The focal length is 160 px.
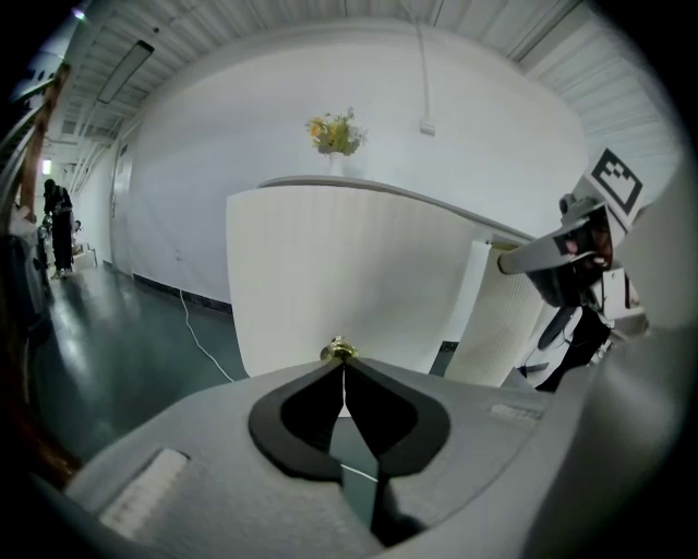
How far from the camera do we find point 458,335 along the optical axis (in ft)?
3.095

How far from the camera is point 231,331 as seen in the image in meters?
0.916

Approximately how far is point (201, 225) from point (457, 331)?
6.287 ft

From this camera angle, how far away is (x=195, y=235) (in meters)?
0.952

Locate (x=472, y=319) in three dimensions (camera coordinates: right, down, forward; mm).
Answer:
(609, 201, 667)

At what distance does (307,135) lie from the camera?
752 millimetres

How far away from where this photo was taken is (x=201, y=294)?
106.3 cm

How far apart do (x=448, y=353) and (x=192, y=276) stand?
6.560 ft

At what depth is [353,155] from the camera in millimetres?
766

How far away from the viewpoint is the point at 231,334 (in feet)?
2.916

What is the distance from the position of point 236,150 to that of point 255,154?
177mm

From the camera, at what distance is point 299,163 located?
2.609ft

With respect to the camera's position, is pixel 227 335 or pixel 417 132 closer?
pixel 417 132

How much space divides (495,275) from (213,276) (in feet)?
5.428

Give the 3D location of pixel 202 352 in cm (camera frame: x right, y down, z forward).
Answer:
(-81.4, 42.3, 71.3)

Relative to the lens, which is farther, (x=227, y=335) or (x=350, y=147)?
(x=227, y=335)

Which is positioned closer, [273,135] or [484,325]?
[484,325]
